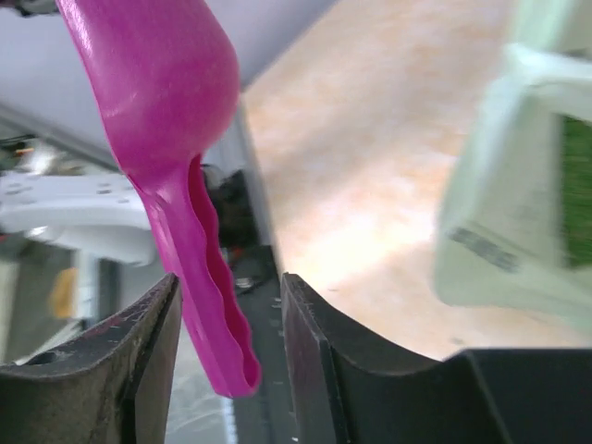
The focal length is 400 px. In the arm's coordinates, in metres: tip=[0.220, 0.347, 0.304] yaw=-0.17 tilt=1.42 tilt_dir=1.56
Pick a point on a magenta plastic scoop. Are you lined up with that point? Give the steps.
Magenta plastic scoop: pixel (155, 50)
Spot straight below the gripper: (478, 364)
Error right in the picture: about 0.017 m, after correcting for the viewing angle (in raw pixels, the point is left of the landing spot)
Error up in the picture: about 0.063 m
Picture right, in the arm's axes = (cos(yaw), sin(yaw)) = (cos(-0.17), sin(-0.17)) = (0.986, -0.169)
Picture up, in the arm's axes = (-sin(yaw), cos(yaw)) = (0.169, 0.986)
Move = error right * picture right + error up * picture up = 0.017 * (0.986, -0.169) + 0.063 * (0.169, 0.986) = (0.027, 0.059) m
New position = tip + move = (0.220, 0.347) + (0.027, 0.059) = (0.247, 0.406) m
Distance to move = sqrt(0.027^2 + 0.059^2) = 0.065 m
Lined up (within 0.02 m)? 0.065 >= 0.02, so no
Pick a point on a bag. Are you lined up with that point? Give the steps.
Bag: pixel (556, 92)
Spot straight below the gripper: (478, 364)
Error right in the picture: about 0.110 m
Error up in the picture: about 0.063 m
Picture right, in the arm's axes = (cos(yaw), sin(yaw)) = (cos(-0.17), sin(-0.17)) = (0.986, -0.169)
Picture up, in the arm's axes = (-sin(yaw), cos(yaw)) = (0.169, 0.986)
Move = error right * picture right + error up * picture up = 0.110 * (0.986, -0.169) + 0.063 * (0.169, 0.986) = (0.119, 0.044) m
New position = tip + move = (0.220, 0.347) + (0.119, 0.044) = (0.339, 0.391) m
Distance to move = sqrt(0.119^2 + 0.044^2) = 0.127 m
Lined up (within 0.02 m)? 0.127 >= 0.02, so no
